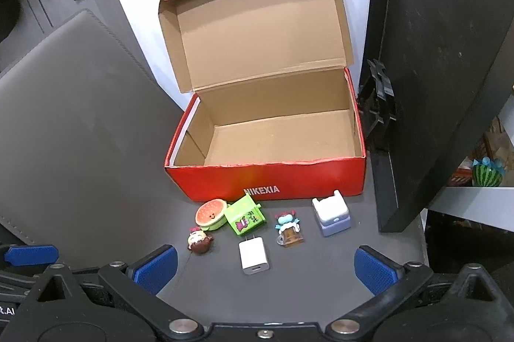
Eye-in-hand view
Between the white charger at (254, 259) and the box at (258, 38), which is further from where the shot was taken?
It's the box.
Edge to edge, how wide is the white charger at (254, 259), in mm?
Best guess: 37 millimeters.
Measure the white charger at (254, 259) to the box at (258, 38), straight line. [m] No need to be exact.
My estimate is 0.39 meters.
